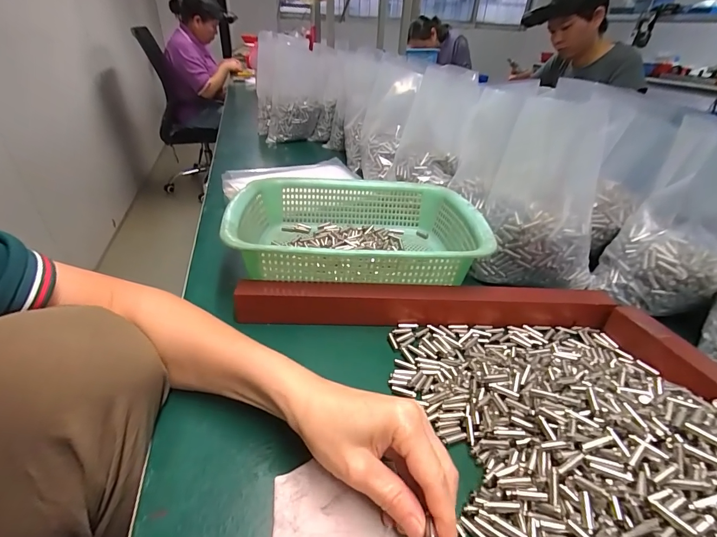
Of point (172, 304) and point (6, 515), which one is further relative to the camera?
point (172, 304)

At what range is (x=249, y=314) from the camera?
0.362 metres

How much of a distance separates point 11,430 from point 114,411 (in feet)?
0.144

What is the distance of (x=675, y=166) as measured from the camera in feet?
1.284

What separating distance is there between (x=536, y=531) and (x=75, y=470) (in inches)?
10.45

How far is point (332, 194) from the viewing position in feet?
1.753

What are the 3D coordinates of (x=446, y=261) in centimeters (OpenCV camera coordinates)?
(9.2, -0.8, 37.2)

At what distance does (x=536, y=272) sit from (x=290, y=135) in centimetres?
75.0

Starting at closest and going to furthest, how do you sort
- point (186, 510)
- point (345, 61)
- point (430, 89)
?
point (186, 510)
point (430, 89)
point (345, 61)

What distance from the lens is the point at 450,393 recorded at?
0.298 metres

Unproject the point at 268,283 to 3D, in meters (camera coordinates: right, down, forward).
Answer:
(-0.092, 0.015, 0.366)

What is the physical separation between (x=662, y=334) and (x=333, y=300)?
0.318 meters

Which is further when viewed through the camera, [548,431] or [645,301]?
[645,301]

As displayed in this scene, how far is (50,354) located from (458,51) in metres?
2.510

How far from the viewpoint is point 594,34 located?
44.00 inches

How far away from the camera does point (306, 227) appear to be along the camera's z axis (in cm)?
54.2

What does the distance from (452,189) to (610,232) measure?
208 mm

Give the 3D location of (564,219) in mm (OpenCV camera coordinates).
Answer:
(235, -56, 408)

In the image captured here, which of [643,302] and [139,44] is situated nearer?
[643,302]

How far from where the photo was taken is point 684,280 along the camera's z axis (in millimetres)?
368

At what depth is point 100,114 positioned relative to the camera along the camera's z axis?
2.232m

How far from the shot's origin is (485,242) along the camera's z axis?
38.5 cm

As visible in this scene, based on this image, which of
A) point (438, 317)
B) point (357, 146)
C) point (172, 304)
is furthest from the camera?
point (357, 146)
